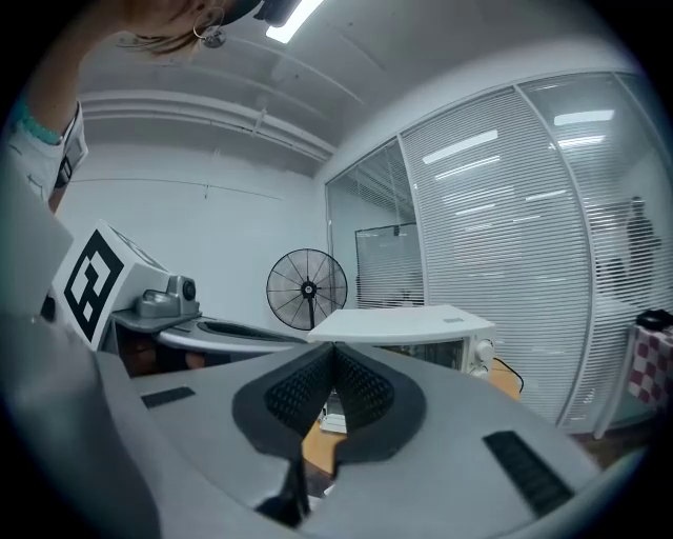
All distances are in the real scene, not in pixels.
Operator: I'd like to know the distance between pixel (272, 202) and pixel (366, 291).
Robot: Taking depth into account, pixel (272, 202) and pixel (366, 291) are 1.49 m apart.
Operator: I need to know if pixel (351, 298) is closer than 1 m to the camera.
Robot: no
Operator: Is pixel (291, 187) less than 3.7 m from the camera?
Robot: yes
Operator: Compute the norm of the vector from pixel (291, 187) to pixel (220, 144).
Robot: Going straight from pixel (291, 187) to pixel (220, 144) covers 1.06 m.
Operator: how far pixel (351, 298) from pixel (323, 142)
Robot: The direct distance between pixel (351, 298) and pixel (323, 142) works out to 1.87 m.
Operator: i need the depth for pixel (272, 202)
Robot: Pixel (272, 202) appears at a camera distance of 1.77 m.
